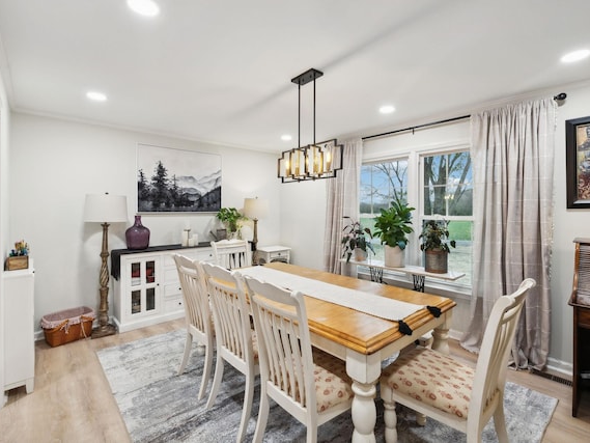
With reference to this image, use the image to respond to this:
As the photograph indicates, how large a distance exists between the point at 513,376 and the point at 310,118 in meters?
3.09

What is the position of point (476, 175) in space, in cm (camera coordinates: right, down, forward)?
(175, -44, 290)

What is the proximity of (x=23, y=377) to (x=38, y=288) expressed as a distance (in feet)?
4.15

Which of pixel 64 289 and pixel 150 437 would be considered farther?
pixel 64 289

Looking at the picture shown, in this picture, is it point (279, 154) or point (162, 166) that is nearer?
point (162, 166)

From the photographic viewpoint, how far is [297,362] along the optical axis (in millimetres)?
1431

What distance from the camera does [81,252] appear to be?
3.49 meters

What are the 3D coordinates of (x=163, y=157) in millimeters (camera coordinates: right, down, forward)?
(-1729, -844, 4017)

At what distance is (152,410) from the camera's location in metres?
2.10

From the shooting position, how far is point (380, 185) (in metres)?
3.92

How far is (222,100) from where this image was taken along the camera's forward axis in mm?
2858

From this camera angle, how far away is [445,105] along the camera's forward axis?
2.93m

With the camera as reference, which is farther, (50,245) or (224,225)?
(224,225)

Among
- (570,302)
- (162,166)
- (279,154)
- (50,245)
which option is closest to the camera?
(570,302)

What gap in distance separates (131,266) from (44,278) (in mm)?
852

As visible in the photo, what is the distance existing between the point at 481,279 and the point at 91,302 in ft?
13.9

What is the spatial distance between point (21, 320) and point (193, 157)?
8.64 feet

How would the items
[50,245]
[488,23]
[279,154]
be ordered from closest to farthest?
[488,23]
[50,245]
[279,154]

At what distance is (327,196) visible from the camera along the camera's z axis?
4.26 meters

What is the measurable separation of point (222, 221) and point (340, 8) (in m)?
3.33

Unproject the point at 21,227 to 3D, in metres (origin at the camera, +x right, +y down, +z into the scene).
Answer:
(-2.83, 0.07, 3.19)

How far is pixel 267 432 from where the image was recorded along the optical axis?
1873 millimetres

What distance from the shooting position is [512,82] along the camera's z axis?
2388 mm
